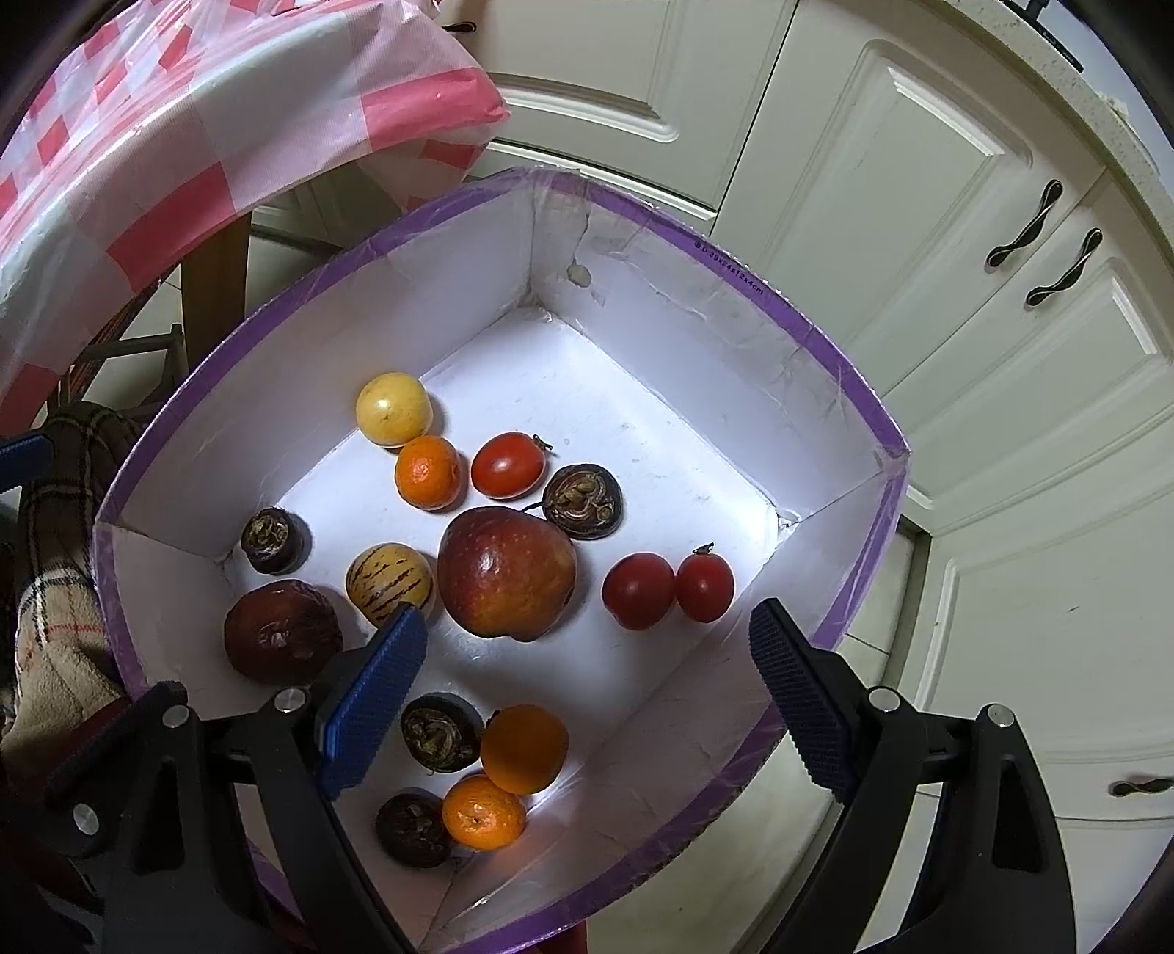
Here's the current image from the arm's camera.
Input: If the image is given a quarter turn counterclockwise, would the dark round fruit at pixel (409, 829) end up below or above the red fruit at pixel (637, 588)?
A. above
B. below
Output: B
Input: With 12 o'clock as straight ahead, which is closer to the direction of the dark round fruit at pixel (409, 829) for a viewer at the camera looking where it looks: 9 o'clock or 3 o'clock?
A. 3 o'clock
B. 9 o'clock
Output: B
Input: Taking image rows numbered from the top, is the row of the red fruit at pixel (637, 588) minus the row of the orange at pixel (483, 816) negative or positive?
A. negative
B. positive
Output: A
